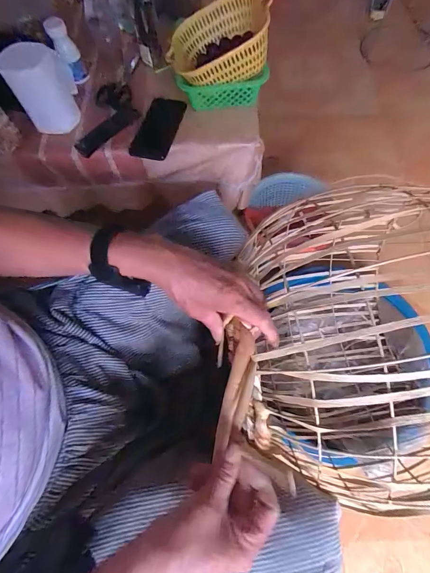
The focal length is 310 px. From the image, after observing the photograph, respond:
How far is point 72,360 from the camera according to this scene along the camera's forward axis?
0.42m

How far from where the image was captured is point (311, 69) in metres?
1.19

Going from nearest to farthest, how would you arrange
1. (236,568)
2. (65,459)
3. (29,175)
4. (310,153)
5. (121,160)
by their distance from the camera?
(236,568), (65,459), (121,160), (29,175), (310,153)

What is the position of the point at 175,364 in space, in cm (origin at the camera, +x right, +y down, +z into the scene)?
(-6.5, 13.6, 55.4)

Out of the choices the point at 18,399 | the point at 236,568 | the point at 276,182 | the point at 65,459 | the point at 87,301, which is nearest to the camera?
the point at 236,568

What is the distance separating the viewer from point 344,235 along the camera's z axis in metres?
0.70

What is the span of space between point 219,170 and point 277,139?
615 millimetres

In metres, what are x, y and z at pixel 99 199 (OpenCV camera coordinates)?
(-0.277, -0.216, 0.771)

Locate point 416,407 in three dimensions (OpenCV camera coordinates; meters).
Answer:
(0.462, 0.271, 0.671)

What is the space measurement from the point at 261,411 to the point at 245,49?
59.3 centimetres

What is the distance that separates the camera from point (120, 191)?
76.0cm

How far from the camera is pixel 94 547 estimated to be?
32.0 cm

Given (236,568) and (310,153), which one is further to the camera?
(310,153)

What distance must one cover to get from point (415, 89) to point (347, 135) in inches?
22.00

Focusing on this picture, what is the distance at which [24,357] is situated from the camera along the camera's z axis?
33.6 centimetres

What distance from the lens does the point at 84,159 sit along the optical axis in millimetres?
642

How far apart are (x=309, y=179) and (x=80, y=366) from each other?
0.69 m

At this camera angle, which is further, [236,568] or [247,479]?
[247,479]

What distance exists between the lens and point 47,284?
467 millimetres

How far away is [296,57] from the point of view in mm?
1190

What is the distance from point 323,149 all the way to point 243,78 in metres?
0.63

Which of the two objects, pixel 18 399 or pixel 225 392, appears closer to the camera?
pixel 18 399

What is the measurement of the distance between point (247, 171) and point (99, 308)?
0.42 m
